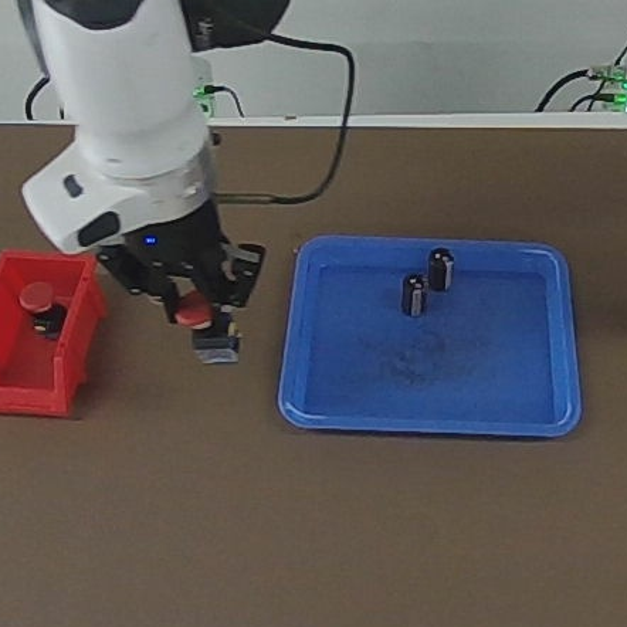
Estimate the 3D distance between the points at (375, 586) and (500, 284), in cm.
40.0
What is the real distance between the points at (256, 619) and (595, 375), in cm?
45.9
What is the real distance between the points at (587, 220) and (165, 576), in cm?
67.4
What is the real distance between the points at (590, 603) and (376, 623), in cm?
21.2
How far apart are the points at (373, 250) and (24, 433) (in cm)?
45.2
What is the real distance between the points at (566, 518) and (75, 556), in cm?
50.4
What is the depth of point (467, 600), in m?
0.86
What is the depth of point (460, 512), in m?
0.92
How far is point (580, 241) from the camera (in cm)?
113.0
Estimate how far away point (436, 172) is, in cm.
119.8
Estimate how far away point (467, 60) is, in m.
1.94
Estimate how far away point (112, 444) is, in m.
0.95
